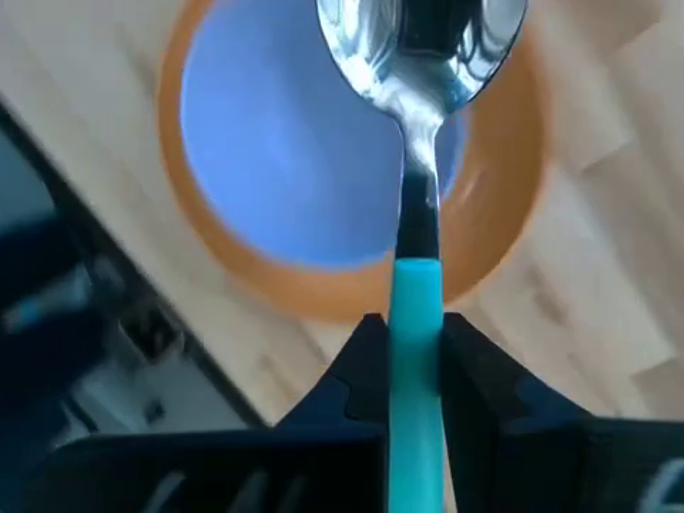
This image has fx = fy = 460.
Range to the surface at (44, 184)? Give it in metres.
Around 0.399m
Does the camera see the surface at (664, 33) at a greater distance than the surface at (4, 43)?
No
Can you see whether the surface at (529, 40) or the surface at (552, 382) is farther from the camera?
The surface at (552, 382)
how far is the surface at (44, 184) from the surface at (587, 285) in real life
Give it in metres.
Around 0.430m
